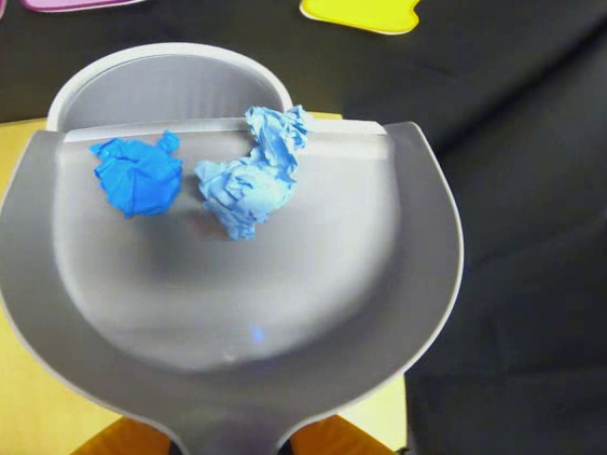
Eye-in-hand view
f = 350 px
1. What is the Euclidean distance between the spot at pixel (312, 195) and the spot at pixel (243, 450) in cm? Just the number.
13.5
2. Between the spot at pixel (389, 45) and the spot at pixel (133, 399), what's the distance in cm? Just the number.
49.4
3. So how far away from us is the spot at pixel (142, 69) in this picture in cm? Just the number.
29.8
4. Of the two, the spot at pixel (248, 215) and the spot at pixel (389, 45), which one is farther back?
spot at pixel (389, 45)
